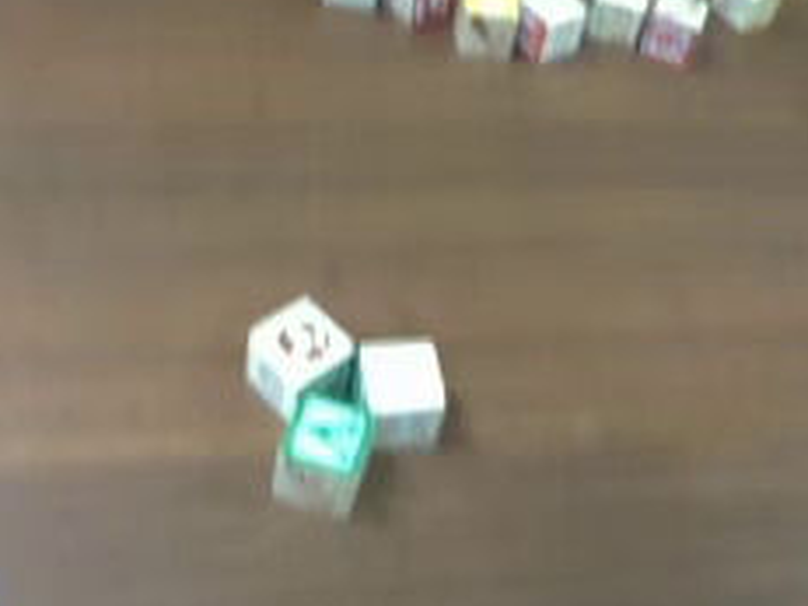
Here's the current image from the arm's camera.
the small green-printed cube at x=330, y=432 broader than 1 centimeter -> yep
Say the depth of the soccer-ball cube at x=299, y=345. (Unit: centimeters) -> around 43.9 centimeters
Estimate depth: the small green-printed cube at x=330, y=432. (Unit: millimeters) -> around 414 millimeters
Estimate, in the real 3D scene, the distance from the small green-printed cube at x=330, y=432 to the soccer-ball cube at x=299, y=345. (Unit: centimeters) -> around 4.1 centimeters
